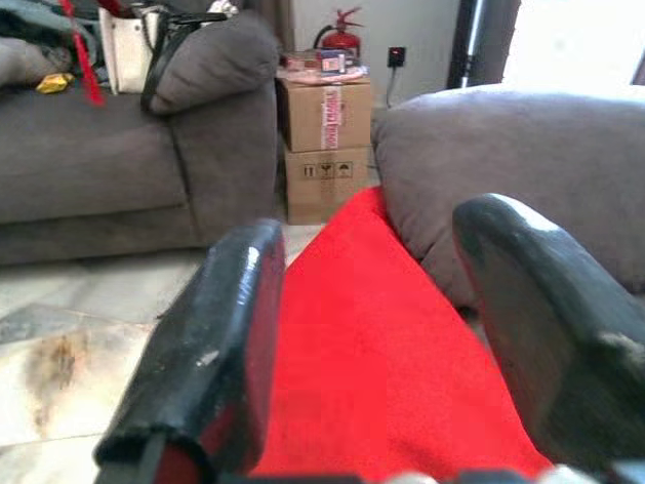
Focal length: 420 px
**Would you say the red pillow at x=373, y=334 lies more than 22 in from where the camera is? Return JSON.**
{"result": false}

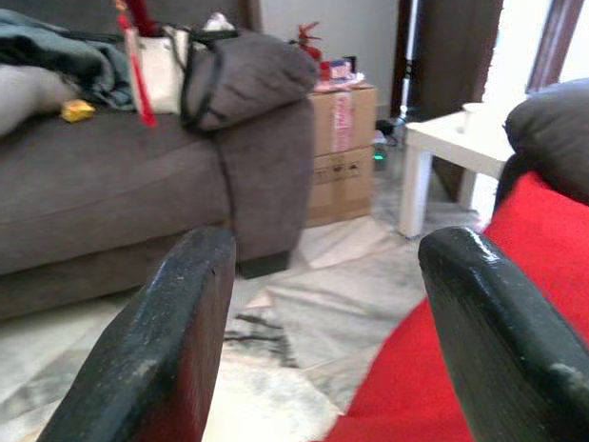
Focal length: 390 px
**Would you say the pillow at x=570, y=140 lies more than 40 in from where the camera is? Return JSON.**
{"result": false}

